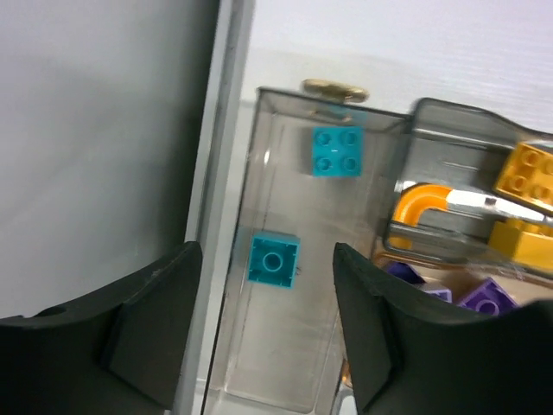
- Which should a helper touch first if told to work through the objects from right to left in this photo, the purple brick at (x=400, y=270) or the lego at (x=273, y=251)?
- The purple brick.
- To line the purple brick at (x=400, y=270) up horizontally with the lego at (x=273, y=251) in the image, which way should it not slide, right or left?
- Right.
